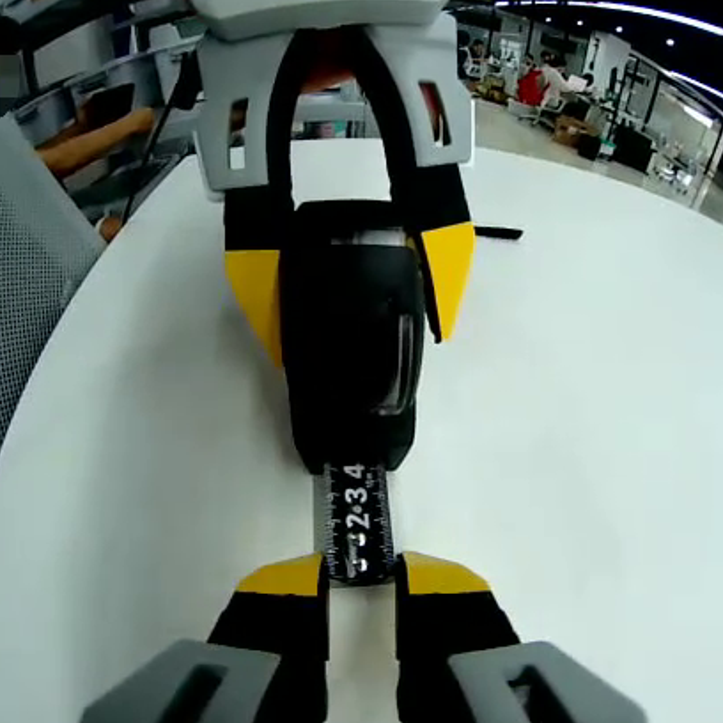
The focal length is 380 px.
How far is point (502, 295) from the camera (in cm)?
21.8
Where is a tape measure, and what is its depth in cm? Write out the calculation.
Location: (357, 513)
Edges: (325, 526), (391, 523)
Size in the image = √((391 - 325)² + (526 - 523)²) = 66 px
Real size ≈ 2.2 cm
Distance = focal length · real size / size in the image = 380 · 2.2 / 66 = 12.7 cm
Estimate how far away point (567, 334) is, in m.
0.201
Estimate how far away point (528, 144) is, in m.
2.824
